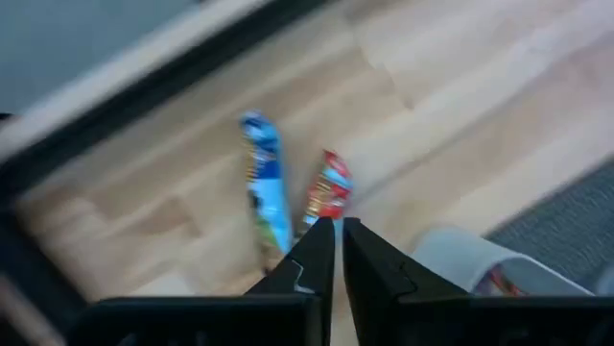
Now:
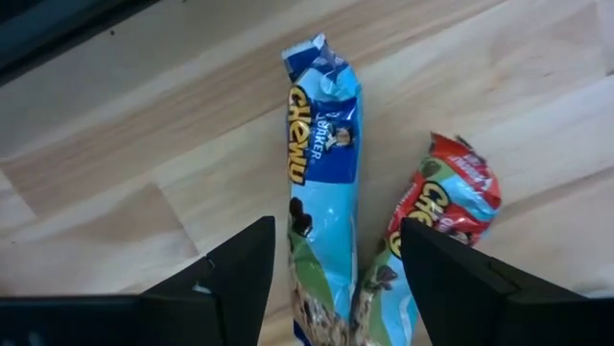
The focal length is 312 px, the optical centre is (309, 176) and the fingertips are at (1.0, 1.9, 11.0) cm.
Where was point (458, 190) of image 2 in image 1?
[335, 177]
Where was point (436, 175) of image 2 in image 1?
[324, 170]
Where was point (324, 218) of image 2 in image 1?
[268, 198]
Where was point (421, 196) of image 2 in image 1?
[319, 182]
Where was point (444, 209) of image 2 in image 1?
[330, 187]
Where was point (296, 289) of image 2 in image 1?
[259, 241]
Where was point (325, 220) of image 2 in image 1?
[269, 199]
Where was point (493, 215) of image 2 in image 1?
[351, 186]
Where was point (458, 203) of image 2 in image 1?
[336, 182]
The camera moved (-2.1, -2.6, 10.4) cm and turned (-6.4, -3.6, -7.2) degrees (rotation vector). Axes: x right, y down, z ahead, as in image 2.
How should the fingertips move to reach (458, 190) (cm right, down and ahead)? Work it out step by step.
Same point in image 1: (335, 177)
Lens distortion: small
With the camera's turn undone = (335, 177) rotated by (6.4, 3.6, 7.2) degrees = (357, 147)
Disparity in x = 357 - 458 = -101 px
Pixels from centre = 357 - 309 = 48 px
Depth = (focal length * move right - pixels from centre * move ahead) / disparity = (312 * (-2.1) - 48 * 10.4) / (-101) = (-655.2 - 499.2) / (-101) = -1154.4 / (-101) = 11.4 cm
Right of the camera = (x - centre x) * depth / focal length = (458 - 309) * 11.4 / 312 = 5.4 cm
Down from the camera = (y - centre y) * depth / focal length = (190 - 176) * 11.4 / 312 = 0.5 cm
From the fingertips = (right, down, depth) - fingertips = (5.4, 0.5, 11.4) - (1.0, 1.9, 11.0) = (4.4, -1.4, 0.4) cm
Is that point where the fingertips would close? maybe
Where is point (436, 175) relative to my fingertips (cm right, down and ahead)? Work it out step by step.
Same point in image 1: (324, 170)
Lens distortion: small
With the camera's turn undone = (324, 170) rotated by (6.4, 3.6, 7.2) degrees = (347, 138)
Disparity in x = 347 - 436 = -89 px
Pixels from centre = 347 - 309 = 38 px
Depth = (focal length * move right - pixels from centre * move ahead) / disparity = (312 * (-2.1) - 38 * 10.4) / (-89) = (-655.2 - 395.2) / (-89) = -1050.4 / (-89) = 11.8 cm
Right of the camera = (x - centre x) * depth / focal length = (436 - 309) * 11.8 / 312 = 4.8 cm
Down from the camera = (y - centre y) * depth / focal length = (175 - 176) * 11.8 / 312 = 0.0 cm
From the fingertips = (right, down, depth) - fingertips = (4.8, 0.0, 11.8) - (1.0, 1.9, 11.0) = (3.8, -1.9, 0.8) cm
Is that point where the fingertips would close? maybe
